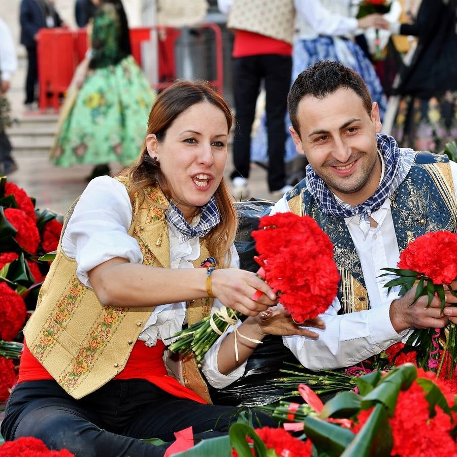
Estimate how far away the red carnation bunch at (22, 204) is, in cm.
421.9
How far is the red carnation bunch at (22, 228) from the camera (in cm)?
397.7
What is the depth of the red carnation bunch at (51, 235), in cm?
420.7
